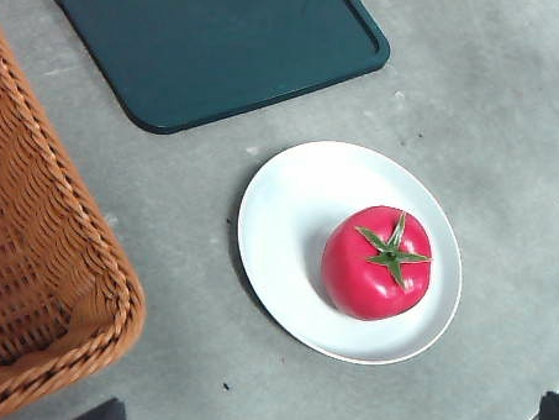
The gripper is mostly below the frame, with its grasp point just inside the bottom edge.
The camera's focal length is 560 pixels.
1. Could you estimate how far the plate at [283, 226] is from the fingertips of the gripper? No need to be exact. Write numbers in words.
Three hundred sixteen millimetres
